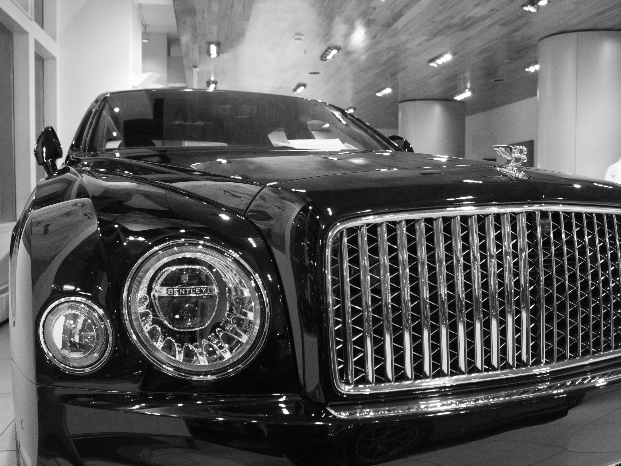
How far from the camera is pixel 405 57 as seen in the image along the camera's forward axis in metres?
10.5

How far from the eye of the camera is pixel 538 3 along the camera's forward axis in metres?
7.27

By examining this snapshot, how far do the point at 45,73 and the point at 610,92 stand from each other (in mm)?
7644

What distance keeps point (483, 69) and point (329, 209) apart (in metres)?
11.8

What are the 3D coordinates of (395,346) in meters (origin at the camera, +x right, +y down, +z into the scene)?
(0.14, 0.19, 0.97)

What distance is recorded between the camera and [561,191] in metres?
1.11

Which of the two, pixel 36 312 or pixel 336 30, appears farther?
pixel 336 30

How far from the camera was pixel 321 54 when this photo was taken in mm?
10306

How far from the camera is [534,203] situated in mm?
1058

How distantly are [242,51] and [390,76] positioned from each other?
138 inches

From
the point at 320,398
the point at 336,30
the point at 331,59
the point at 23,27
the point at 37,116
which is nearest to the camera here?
the point at 320,398

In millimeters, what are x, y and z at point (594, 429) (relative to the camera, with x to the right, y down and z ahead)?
(501, 348, 1019)

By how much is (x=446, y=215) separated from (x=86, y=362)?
63cm

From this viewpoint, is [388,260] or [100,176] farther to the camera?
[100,176]

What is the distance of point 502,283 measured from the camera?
103cm

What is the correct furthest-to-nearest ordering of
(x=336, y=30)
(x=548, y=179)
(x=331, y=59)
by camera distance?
(x=331, y=59), (x=336, y=30), (x=548, y=179)

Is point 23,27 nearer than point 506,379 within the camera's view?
No

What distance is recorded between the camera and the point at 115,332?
34.9 inches

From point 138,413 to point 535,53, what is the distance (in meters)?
11.1

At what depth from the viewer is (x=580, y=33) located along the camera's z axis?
867cm

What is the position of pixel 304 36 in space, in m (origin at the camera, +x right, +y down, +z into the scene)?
(-0.10, -3.13, 9.05)

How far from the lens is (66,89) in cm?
613

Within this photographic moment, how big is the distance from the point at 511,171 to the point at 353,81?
1205 cm
